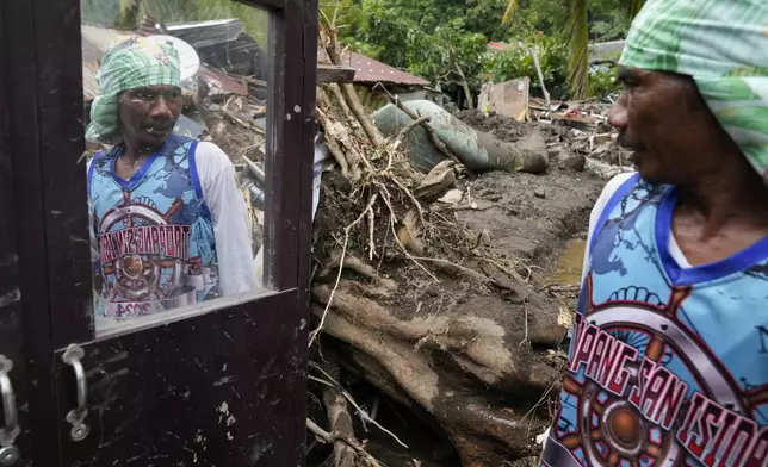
Operator: How far does the metal door latch seen at x=82, y=393 lie from the point of view of this shot?
Robot: approximately 1.30 m
Operator: Please estimate the real-world length of the metal door latch seen at x=82, y=393, taking its longest visible dimension.
Robot: approximately 0.15 m
